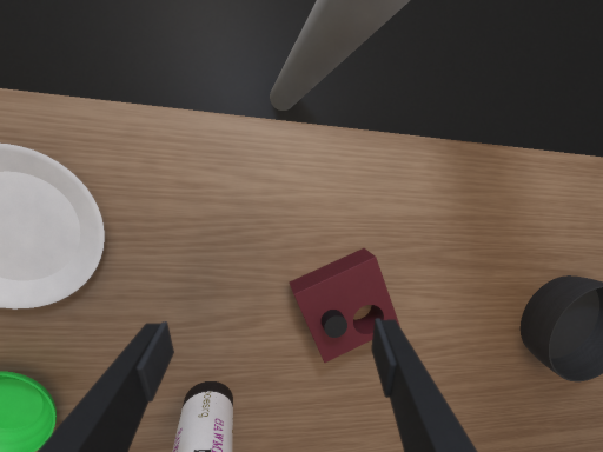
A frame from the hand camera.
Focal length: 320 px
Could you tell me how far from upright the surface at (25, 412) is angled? around 90 deg
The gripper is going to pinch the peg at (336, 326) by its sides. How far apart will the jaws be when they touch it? around 2.2 centimeters
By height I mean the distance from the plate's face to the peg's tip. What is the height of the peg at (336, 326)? around 1.3 centimeters
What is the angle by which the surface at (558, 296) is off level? around 86 deg
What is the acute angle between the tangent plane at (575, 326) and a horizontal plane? around 0 deg
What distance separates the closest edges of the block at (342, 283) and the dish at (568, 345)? around 17.3 centimeters
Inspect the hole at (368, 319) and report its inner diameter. around 3.2 centimeters
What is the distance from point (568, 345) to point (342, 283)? around 33.3 centimeters
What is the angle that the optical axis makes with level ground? around 73 deg
